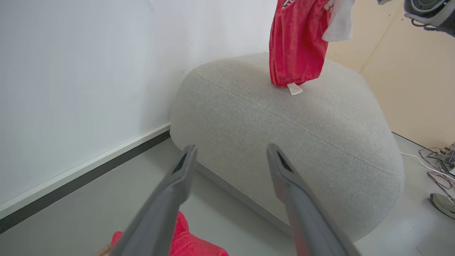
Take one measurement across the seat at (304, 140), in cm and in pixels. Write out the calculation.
Real size ≈ 51.3 cm
Edge pixels: (198, 66), (394, 204)
Size in pixels = √((394 − 198)² + (204 − 66)²) = 240 px
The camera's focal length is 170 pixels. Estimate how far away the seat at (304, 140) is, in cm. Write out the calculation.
Depth = focal length × real size ÷ size in pixels = 170 × 51.3 ÷ 240 = 36.3 cm
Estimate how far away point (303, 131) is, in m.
0.34
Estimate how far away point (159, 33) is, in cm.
43.9
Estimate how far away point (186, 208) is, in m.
0.49
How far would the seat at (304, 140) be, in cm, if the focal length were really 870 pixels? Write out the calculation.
Depth = focal length × real size ÷ size in pixels = 870 × 51.3 ÷ 240 = 186.0 cm
